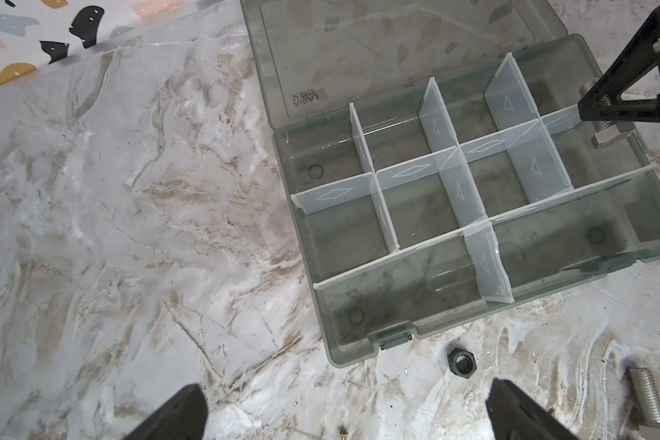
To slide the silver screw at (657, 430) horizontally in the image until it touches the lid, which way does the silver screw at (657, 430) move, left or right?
left
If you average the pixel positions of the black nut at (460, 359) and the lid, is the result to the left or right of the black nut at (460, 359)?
left
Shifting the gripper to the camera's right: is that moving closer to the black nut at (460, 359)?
yes
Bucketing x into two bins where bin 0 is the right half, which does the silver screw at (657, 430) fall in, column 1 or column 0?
column 0
